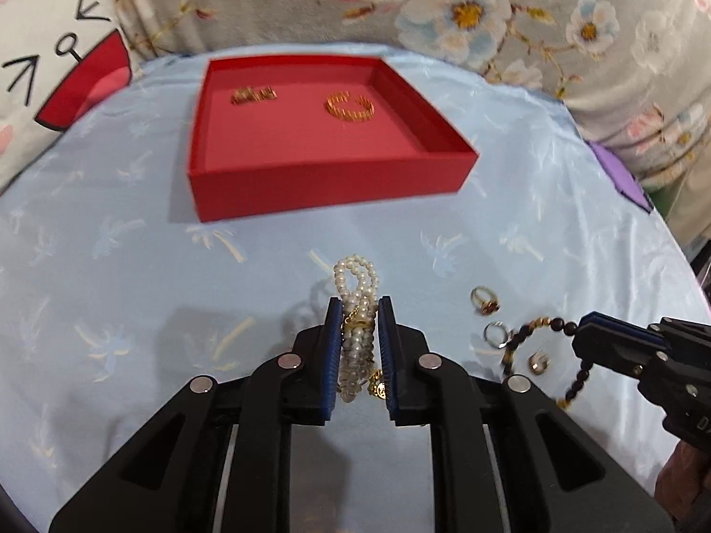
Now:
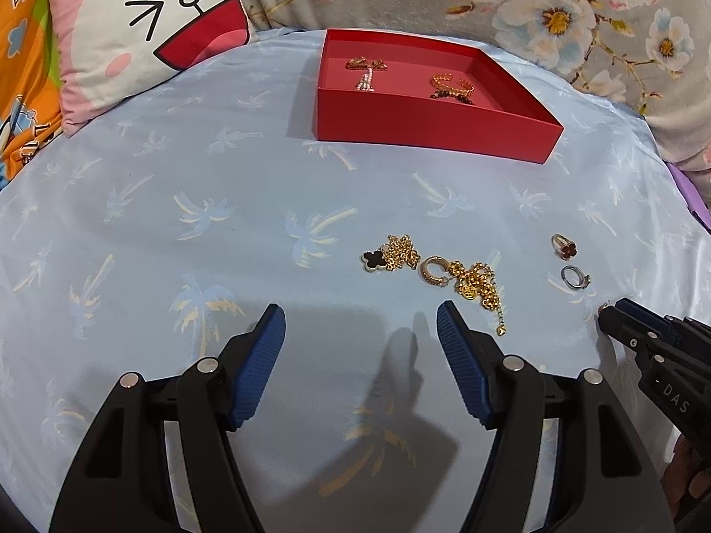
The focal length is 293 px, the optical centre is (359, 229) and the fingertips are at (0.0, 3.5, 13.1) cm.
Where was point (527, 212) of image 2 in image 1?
[442, 268]
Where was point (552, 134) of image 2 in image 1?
[466, 164]
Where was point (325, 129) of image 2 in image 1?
[206, 211]
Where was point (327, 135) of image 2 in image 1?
[210, 217]
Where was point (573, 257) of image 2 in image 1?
[495, 311]
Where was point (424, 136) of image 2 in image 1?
[319, 196]
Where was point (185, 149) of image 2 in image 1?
[72, 254]
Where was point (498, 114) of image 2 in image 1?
[403, 160]
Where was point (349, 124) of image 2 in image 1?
[233, 201]
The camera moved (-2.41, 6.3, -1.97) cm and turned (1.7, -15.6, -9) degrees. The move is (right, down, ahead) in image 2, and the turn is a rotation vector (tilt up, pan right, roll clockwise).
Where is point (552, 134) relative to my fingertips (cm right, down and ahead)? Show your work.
Same point in image 1: (466, 164)
Lens distortion: too large to triangulate
Depth ≈ 23.5 cm
Right of the camera ≈ 19.3 cm
Down from the camera ≈ -9.5 cm
From the fingertips = (right, down, depth) − fingertips = (19.3, -9.5, 23.5) − (0.0, 3.5, 13.1) = (19.3, -13.0, 10.4) cm
Between the fingers? no
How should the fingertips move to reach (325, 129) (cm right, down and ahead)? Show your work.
Same point in image 1: (206, 211)
Lens distortion: significant, but it mostly cancels in the depth
With the camera's turn undone = (206, 211) rotated by (-1.7, 15.6, 9) degrees = (300, 205)
Disparity in y = 205 − 129 = 76 px
Pixels from centre = 205 − 229 = -24 px
Depth = (focal length × move down − pixels from centre × move ahead) ÷ disparity = (293 × 6.3 − (-24) × (-1.97)) ÷ 76 = (1845.9 − 47.28) ÷ 76 = 1798.62 ÷ 76 = 23.7 cm
Right of the camera ≈ -2.8 cm
Down from the camera ≈ -8.4 cm
From the fingertips = (right, down, depth) − fingertips = (-2.8, -8.4, 23.7) − (0.0, 3.5, 13.1) = (-2.8, -11.9, 10.6) cm
Between the fingers? no
